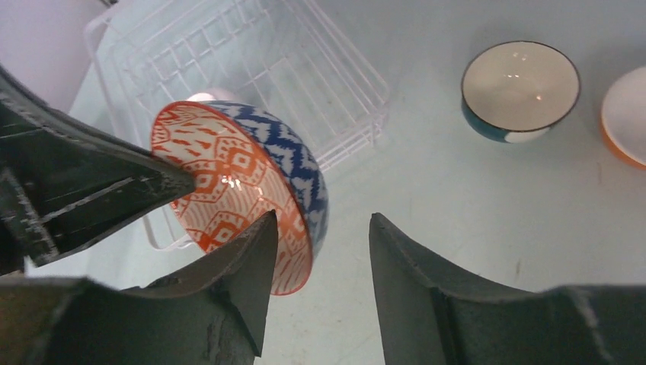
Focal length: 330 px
what depth is the orange bowl at [628, 114] at
A. 36 centimeters B. 22 centimeters
-> A.
what depth is the teal bowl at [519, 87] at
A. 22 centimeters B. 39 centimeters
-> B.
what depth is the surface at [375, 198] at
A. 25 centimeters B. 69 centimeters C. 42 centimeters D. 113 centimeters
-> C.
what depth is the surface at [460, 290] at
A. 7 centimeters B. 70 centimeters C. 32 centimeters D. 15 centimeters
-> A.
what depth is the surface at [449, 147] at
A. 84 centimeters B. 41 centimeters C. 171 centimeters D. 20 centimeters
-> B.
what depth is the surface at [337, 93] at
A. 101 centimeters B. 70 centimeters C. 48 centimeters
-> C.
